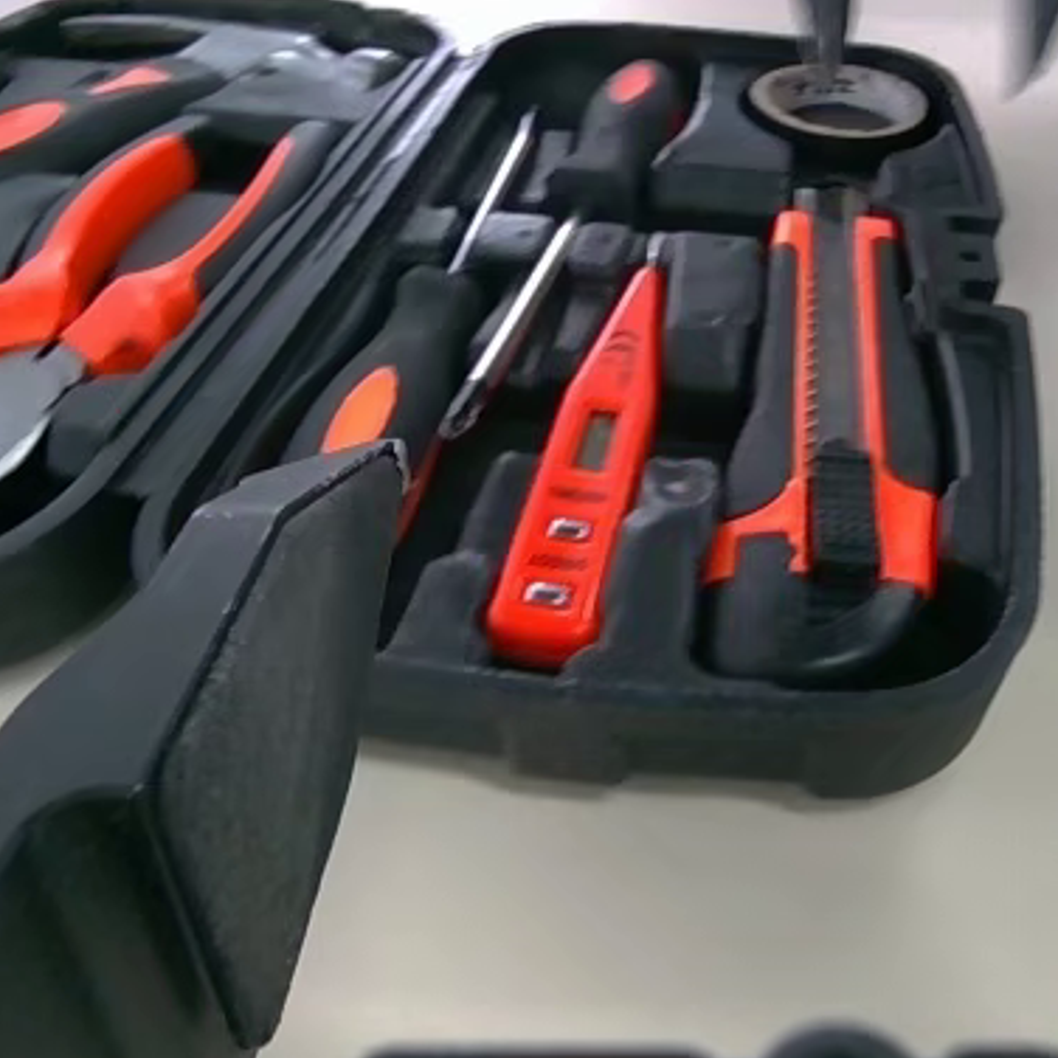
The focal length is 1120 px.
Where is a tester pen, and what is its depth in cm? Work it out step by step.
Position in the image: (578, 482)
Edge pixels: (542, 453), (639, 481)
Apparent size = sqrt((639 - 542)**2 + (481 - 453)**2) = 101 px
Real size ~ 1.8 cm
Depth = focal length * real size / apparent size = 1120 * 1.8 / 101 = 20.0 cm
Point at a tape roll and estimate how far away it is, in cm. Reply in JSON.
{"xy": [834, 99], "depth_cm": 31.5}
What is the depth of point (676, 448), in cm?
21.8
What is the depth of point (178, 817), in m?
0.060
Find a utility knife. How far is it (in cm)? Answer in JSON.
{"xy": [839, 406], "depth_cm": 20.8}
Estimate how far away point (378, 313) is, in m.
0.231
